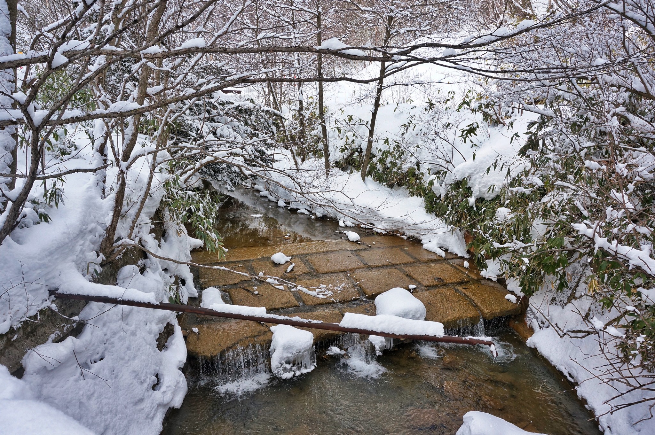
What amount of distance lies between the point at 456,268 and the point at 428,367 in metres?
1.45

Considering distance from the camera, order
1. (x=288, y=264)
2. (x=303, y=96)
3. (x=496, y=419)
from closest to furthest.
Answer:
(x=496, y=419) < (x=288, y=264) < (x=303, y=96)

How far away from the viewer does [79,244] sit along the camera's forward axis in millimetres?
2010

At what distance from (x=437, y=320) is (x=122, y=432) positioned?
2.29m

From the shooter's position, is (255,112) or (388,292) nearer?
(388,292)

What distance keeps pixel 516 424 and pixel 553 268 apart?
1158mm

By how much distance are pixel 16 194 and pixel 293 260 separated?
263 cm

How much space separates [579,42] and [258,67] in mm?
3769

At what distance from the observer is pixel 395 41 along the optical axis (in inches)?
258

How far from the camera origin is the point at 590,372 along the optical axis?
2.32 m

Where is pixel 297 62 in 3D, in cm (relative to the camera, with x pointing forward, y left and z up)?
(536, 45, 230)

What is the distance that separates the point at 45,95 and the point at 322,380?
3.03m

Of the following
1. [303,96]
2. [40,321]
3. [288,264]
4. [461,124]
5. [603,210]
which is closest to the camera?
[40,321]

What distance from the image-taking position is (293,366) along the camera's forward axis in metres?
2.66

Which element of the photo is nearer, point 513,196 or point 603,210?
point 603,210

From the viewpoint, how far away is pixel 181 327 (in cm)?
276

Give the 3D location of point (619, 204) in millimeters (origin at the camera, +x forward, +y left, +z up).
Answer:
(2283, -1847, 83)

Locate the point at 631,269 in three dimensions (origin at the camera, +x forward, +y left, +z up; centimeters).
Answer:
(202, -170, -29)

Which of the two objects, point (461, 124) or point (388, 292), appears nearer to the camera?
point (388, 292)

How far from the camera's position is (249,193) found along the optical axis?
25.0ft

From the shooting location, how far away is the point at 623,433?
7.22 feet

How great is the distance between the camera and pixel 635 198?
2.48 meters

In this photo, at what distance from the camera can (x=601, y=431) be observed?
7.63 feet
